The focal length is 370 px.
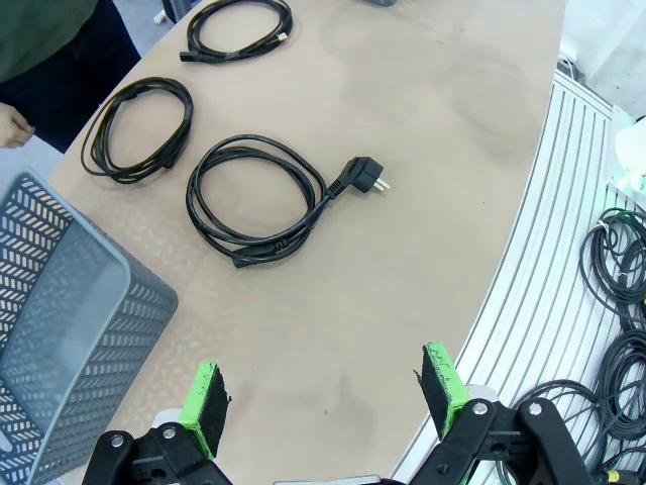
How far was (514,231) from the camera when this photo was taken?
0.55 metres

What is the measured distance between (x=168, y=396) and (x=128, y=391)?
53 mm

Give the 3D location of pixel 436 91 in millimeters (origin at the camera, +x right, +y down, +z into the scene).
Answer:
(157, -214, 453)

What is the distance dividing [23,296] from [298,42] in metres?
0.53

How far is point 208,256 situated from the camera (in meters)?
0.40

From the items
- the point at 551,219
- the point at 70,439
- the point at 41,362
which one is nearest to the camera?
the point at 70,439

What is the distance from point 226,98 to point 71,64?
1.528 ft

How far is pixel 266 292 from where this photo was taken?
388 millimetres

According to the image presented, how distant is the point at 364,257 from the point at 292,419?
0.630 ft

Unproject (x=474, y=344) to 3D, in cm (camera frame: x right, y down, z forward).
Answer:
(23.3, 14.7, 51.1)

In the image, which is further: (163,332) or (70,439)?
(163,332)

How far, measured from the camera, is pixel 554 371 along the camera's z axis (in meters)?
0.50

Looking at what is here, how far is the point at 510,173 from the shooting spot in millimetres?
422

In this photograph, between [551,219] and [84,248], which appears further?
[551,219]

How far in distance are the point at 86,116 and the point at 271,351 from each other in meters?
0.77

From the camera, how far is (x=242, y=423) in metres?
0.35

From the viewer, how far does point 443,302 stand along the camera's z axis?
1.256 ft

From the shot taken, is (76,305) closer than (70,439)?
No

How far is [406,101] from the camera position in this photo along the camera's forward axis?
1.472ft

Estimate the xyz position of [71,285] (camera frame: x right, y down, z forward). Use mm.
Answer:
(-320, 48, 388)

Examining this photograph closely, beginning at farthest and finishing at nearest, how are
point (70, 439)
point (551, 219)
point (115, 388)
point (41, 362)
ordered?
1. point (551, 219)
2. point (41, 362)
3. point (115, 388)
4. point (70, 439)

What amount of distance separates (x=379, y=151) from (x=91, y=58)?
0.69 m

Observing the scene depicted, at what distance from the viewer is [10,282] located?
0.34m
